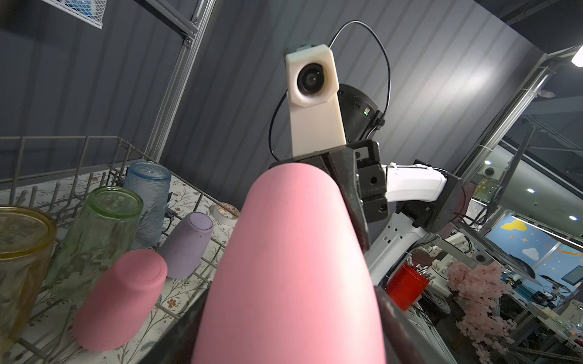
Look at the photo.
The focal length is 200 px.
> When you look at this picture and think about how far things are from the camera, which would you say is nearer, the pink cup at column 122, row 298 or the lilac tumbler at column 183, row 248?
pink cup
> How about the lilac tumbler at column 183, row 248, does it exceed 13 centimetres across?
No.
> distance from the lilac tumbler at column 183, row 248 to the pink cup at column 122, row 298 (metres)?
0.134
